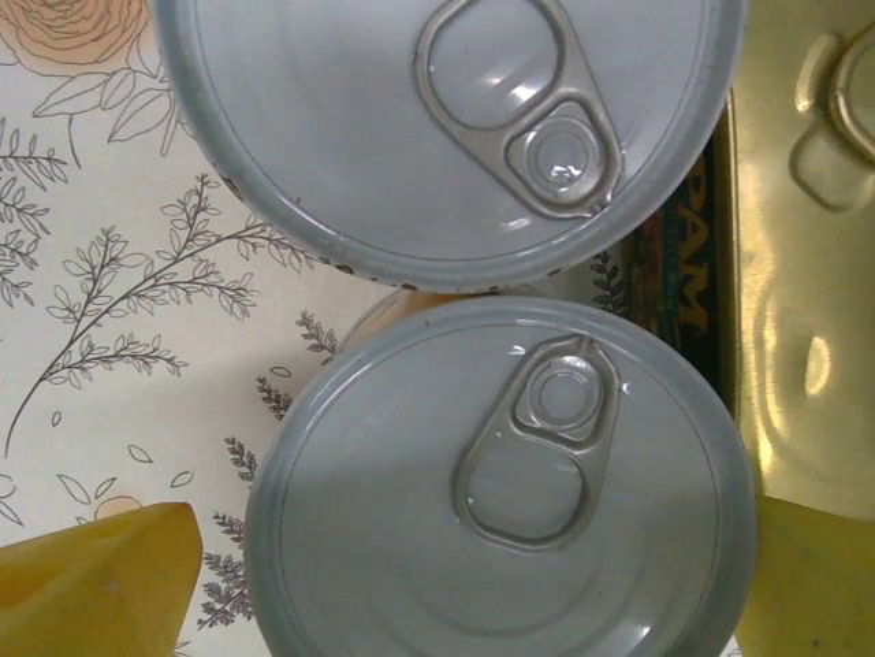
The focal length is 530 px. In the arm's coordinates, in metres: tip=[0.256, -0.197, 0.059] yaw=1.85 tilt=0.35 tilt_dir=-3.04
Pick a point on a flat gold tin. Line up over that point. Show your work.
Flat gold tin: pixel (807, 274)
Where the gripper would land: (452, 524)
Offset right in the picture: about 0.057 m
Offset up in the picture: about 0.043 m
Picture right, in the arm's axes = (cos(yaw), sin(yaw)) = (cos(1.85), sin(1.85)) = (-0.276, 0.961)
Picture up, in the arm's axes = (-sin(yaw), cos(yaw)) = (-0.961, -0.276)
Move = offset right * picture right + offset up * picture up = 0.057 * (-0.276, 0.961) + 0.043 * (-0.961, -0.276) = (-0.057, 0.043) m
New position = tip + move = (0.256, -0.197) + (-0.057, 0.043) = (0.199, -0.154) m
Length of the move = sqrt((-0.057)^2 + 0.043^2) = 0.071 m
Lined up before moving (within 0.02 m)? 0.071 >= 0.02, so no
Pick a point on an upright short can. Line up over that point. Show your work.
Upright short can: pixel (506, 479)
Where the gripper would land: (452, 524)
Offset right in the picture: about 0.007 m
Offset up in the picture: about 0.015 m
Picture right, in the arm's axes = (cos(yaw), sin(yaw)) = (cos(1.85), sin(1.85)) = (-0.276, 0.961)
Picture up, in the arm's axes = (-sin(yaw), cos(yaw)) = (-0.961, -0.276)
Move = offset right * picture right + offset up * picture up = 0.007 * (-0.276, 0.961) + 0.015 * (-0.961, -0.276) = (-0.016, 0.003) m
New position = tip + move = (0.256, -0.197) + (-0.016, 0.003) = (0.240, -0.194) m
Length of the move = sqrt((-0.016)^2 + 0.003^2) = 0.016 m
Lined up before moving (within 0.02 m)? 0.016 < 0.02, so yes
